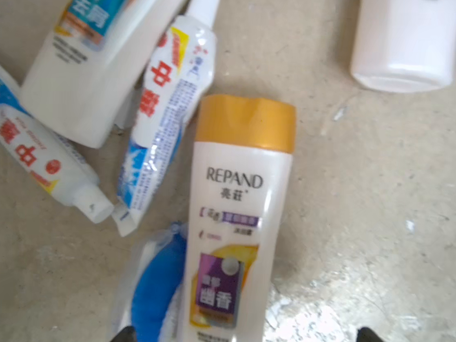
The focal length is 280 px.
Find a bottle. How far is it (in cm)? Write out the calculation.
Pixel: (237, 202)
Edges: (187, 243), (273, 256)
Apparent size = √((273 − 187)² + (256 − 243)²) = 87 px
Real size ≈ 3.6 cm
Depth = focal length × real size / apparent size = 280 × 3.6 / 87 = 11.6 cm
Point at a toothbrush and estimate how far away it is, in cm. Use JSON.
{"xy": [153, 286], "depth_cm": 12.1}
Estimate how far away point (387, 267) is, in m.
0.132
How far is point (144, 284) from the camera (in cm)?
12.0
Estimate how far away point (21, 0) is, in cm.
13.1
